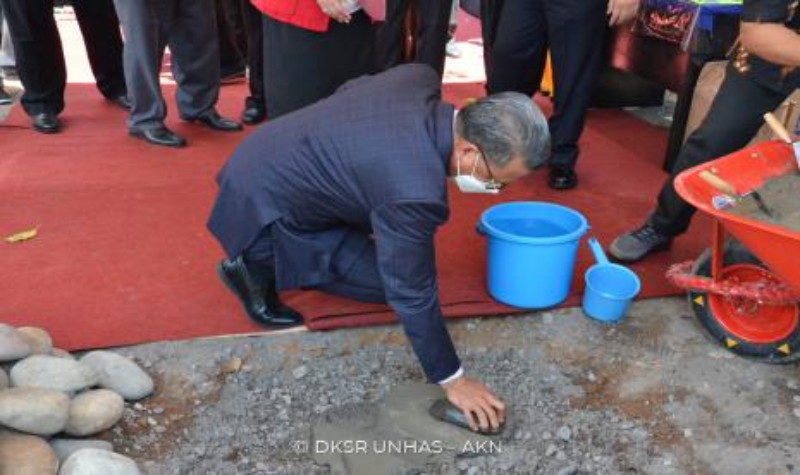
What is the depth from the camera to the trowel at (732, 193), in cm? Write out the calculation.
Edges: (699, 173), (771, 209)
Physical span across the line of sight ~ 20.5 cm
Apparent span = sqrt((771 - 699)**2 + (209 - 173)**2) = 80 px
Focal length ~ 690 px
Distance = focal length * physical span / apparent span = 690 * 20.5 / 80 = 176.8 cm
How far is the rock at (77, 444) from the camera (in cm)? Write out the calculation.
Edges: (56, 455), (111, 443)
Physical span across the line of sight ~ 12.8 cm
Apparent span = sqrt((111 - 56)**2 + (455 - 443)**2) = 56 px
Distance = focal length * physical span / apparent span = 690 * 12.8 / 56 = 157.7 cm
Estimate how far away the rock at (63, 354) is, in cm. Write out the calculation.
Edges: (52, 351), (75, 357)
Physical span across the line of sight ~ 6.2 cm
Apparent span = sqrt((75 - 52)**2 + (357 - 351)**2) = 24 px
Distance = focal length * physical span / apparent span = 690 * 6.2 / 24 = 178.2 cm
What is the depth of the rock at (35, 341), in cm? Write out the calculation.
Edges: (17, 327), (51, 352)
Physical span across the line of sight ~ 10.9 cm
Apparent span = sqrt((51 - 17)**2 + (352 - 327)**2) = 42 px
Distance = focal length * physical span / apparent span = 690 * 10.9 / 42 = 179.1 cm
